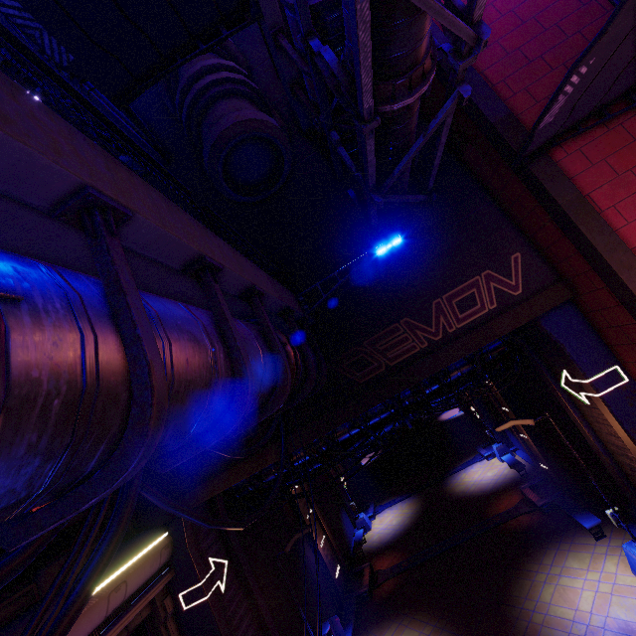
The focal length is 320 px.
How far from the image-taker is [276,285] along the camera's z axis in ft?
22.7

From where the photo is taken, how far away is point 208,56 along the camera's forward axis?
35.7ft

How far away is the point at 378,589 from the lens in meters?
17.0

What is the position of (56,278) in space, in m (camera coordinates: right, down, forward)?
(-1.65, -0.25, 2.00)

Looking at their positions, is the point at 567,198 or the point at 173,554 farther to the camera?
the point at 173,554

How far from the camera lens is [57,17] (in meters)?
6.21

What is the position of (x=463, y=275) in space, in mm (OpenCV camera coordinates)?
(4256, -1235, 9297)

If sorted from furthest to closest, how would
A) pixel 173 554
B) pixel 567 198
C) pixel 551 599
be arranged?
pixel 551 599 → pixel 173 554 → pixel 567 198

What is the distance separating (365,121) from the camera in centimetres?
563

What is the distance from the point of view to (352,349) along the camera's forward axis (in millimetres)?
9633

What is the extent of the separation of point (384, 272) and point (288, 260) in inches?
126

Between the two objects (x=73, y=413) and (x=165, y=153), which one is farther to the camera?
(x=165, y=153)

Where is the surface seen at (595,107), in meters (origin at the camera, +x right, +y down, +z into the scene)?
(5.98, -4.52, 6.84)

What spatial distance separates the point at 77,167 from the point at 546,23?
1111cm

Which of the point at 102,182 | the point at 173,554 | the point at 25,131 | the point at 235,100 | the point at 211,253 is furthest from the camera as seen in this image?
the point at 173,554

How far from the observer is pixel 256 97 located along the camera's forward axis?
9.89 m

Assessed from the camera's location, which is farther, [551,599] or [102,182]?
[551,599]

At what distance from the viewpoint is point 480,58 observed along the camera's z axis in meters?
8.04

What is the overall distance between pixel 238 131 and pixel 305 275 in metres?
4.44

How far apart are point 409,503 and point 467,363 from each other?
56.5 ft

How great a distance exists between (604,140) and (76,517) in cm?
1672

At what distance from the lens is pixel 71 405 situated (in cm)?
177

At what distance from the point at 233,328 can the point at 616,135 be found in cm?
948
